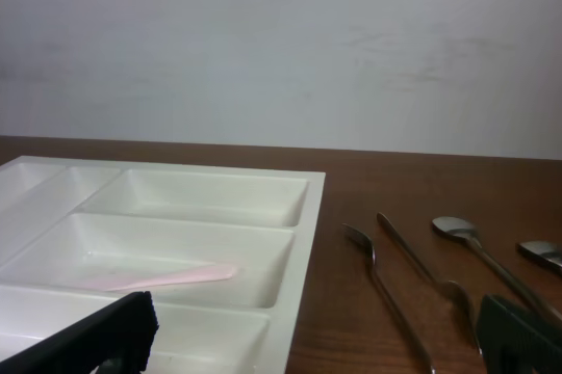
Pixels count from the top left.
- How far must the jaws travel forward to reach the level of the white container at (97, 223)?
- Approx. 234mm.
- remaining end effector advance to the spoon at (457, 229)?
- Approx. 274mm.
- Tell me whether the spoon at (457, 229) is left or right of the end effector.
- Right.
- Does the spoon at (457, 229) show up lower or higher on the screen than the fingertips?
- Higher.
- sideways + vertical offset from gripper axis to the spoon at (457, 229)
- 171mm right, 143mm down.
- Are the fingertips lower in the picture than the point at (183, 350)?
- No.
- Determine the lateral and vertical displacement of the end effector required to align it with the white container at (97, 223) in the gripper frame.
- 230mm left, 114mm down.
